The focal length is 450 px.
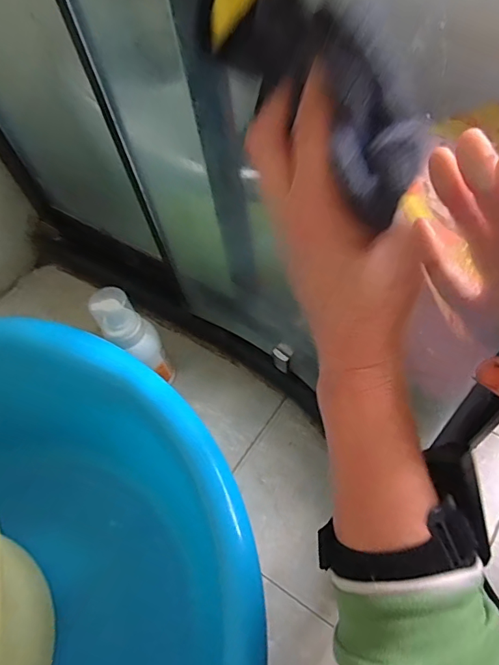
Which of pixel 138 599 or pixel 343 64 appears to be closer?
pixel 343 64

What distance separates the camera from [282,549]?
1.656ft

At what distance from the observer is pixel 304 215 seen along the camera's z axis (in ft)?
0.664

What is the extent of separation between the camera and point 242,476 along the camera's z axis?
55.6 cm

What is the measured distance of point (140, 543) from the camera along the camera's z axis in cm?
55.3

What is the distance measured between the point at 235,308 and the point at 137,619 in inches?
15.48

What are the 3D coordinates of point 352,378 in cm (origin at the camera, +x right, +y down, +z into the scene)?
(5.1, 2.3, 21.5)

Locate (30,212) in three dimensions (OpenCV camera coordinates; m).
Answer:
(-0.336, -0.183, 0.745)

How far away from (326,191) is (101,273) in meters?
0.577

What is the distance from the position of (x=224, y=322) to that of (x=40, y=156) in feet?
1.031

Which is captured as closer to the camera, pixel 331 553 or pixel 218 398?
pixel 331 553

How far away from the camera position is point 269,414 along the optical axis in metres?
0.610

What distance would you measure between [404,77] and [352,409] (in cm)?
50.6

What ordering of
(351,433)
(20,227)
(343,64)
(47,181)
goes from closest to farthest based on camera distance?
(343,64), (351,433), (47,181), (20,227)

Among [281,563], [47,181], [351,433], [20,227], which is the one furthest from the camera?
[20,227]

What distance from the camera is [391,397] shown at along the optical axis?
0.690 ft

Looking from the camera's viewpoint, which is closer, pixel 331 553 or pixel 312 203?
pixel 312 203

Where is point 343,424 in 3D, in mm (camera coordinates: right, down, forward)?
(46, 46, 215)

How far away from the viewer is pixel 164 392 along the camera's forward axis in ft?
1.380

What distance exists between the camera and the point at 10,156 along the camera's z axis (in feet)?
2.124

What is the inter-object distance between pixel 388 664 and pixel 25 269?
76.9 centimetres

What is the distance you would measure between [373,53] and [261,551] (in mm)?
608

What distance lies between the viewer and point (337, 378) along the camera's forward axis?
8.63 inches
